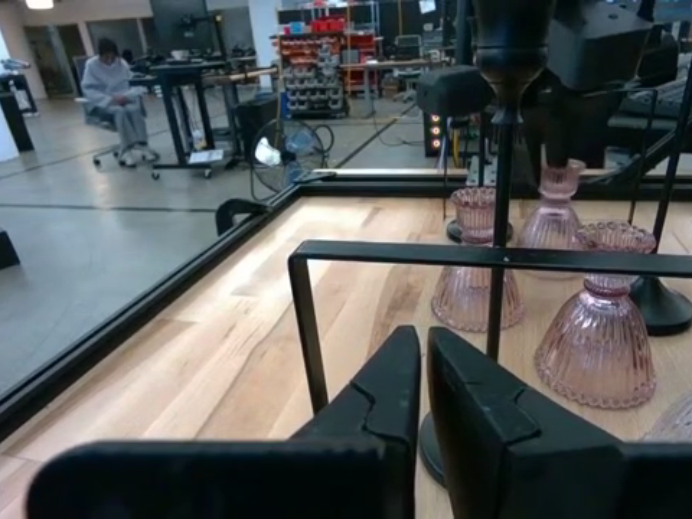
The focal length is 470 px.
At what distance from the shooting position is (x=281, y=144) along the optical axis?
3.384 metres

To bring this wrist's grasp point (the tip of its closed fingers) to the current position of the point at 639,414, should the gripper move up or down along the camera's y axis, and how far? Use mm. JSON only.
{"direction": "down", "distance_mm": 67}

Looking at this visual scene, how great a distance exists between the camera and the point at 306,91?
149.34 inches

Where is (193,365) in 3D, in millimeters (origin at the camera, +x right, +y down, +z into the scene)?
(-114, 80, 360)

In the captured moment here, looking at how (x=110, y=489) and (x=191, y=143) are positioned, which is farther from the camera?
(x=191, y=143)

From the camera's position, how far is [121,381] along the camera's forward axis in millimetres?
353

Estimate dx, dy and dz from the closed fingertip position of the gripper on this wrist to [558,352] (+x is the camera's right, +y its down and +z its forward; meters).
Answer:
(0.110, 0.036, 0.162)

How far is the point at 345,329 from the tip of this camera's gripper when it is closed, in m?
0.273

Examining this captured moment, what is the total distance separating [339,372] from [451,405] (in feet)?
0.863

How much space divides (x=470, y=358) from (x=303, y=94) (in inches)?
156.55

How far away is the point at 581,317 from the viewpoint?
0.264 meters

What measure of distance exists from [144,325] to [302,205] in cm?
36.6

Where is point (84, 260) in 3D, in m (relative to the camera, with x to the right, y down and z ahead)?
(-1.380, 0.004, 2.557)

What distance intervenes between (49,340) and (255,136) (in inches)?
79.28

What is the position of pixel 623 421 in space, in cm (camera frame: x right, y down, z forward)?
(15.1, 8.9, 24.1)

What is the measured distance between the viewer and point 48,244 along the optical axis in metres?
2.772

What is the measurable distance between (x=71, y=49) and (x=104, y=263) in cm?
319.7

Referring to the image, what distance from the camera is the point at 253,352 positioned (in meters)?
0.366

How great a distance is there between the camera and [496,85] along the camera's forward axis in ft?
0.531

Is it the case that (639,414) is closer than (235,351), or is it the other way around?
(639,414)

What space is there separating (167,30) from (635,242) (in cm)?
390.4

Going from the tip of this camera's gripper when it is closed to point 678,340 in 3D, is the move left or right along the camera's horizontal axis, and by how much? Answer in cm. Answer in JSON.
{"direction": "right", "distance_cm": 21.9}

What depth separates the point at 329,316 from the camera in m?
0.393

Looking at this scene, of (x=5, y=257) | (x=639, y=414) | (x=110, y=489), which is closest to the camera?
(x=110, y=489)

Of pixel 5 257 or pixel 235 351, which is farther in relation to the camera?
pixel 5 257

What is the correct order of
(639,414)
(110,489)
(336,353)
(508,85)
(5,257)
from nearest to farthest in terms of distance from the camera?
1. (110,489)
2. (508,85)
3. (639,414)
4. (336,353)
5. (5,257)

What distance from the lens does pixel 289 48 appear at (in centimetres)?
369.8
